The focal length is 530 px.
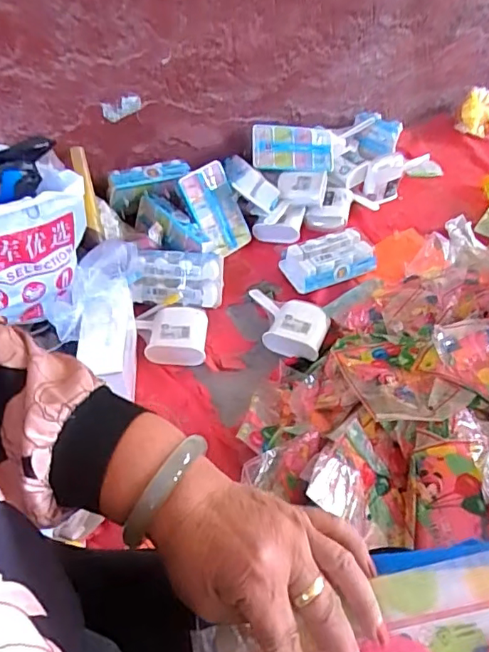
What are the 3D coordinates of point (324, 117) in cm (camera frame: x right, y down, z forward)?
(19.9, -51.4, 128.7)

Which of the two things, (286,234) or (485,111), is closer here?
(286,234)

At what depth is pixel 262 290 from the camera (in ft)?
3.57

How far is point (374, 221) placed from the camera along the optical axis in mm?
1231

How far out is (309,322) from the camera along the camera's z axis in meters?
0.97

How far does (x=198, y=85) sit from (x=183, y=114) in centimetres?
6.4

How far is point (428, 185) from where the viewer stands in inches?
51.89

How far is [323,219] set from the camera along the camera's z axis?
1168 millimetres

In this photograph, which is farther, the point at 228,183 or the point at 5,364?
the point at 228,183

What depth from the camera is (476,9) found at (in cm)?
129.2

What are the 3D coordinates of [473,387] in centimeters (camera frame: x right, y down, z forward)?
(36.0, 9.7, 82.1)

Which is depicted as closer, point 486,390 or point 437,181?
point 486,390

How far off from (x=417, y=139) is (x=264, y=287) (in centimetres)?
70.8

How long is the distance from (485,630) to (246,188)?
0.93m

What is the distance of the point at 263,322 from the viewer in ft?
3.36

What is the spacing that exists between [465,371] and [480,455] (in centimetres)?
15.4

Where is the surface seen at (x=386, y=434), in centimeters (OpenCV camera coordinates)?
(21.7, 16.5, 80.1)

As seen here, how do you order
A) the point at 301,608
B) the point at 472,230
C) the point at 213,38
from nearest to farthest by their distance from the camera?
the point at 301,608 < the point at 213,38 < the point at 472,230

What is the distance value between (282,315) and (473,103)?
35.37 inches

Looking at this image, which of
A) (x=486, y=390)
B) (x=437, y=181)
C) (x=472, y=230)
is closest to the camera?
(x=486, y=390)

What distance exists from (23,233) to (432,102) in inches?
48.04

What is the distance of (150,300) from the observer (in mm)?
1005

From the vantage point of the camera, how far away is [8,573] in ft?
0.65
